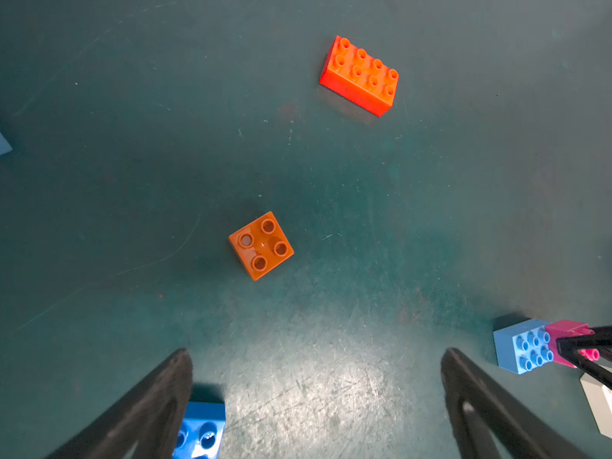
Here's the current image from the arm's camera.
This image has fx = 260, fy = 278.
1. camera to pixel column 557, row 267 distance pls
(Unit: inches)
Roughly 11.1 inches
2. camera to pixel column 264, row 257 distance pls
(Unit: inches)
Roughly 6.6 inches
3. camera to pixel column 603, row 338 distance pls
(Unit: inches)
Roughly 8.2 inches
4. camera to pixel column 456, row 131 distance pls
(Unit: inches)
Roughly 10.0 inches
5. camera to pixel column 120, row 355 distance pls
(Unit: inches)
Roughly 6.0 inches
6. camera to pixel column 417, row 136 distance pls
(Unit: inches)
Roughly 9.4 inches
